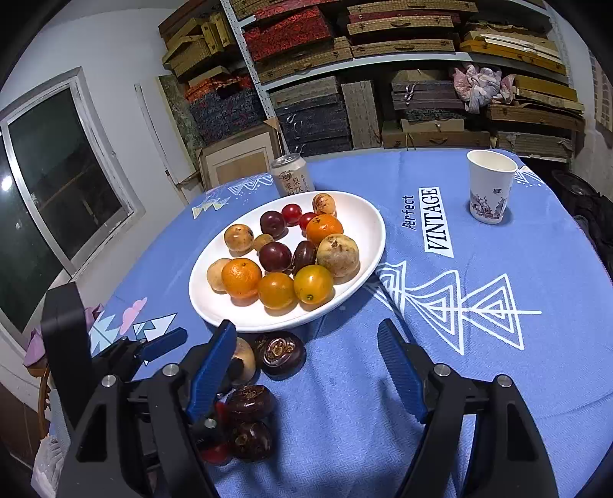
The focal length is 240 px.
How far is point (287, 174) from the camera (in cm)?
36.8
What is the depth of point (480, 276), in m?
0.20
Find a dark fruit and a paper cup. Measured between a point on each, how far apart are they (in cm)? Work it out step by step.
Dark fruit: at (271, 222), depth ≈ 32.8 cm
Paper cup: at (492, 170), depth ≈ 19.3 cm
Offset in the image plane ≈ 26.8 cm
Depth offset = 32.8 − 19.3 = 13.5 cm
Straight-line distance = √(offset in the image plane² + depth offset²) = √(26.8² + 13.5²) = 30.0 cm
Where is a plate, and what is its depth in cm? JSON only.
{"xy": [360, 218], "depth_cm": 29.9}
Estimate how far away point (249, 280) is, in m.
0.25
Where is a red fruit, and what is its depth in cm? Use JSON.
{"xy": [292, 211], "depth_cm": 34.9}
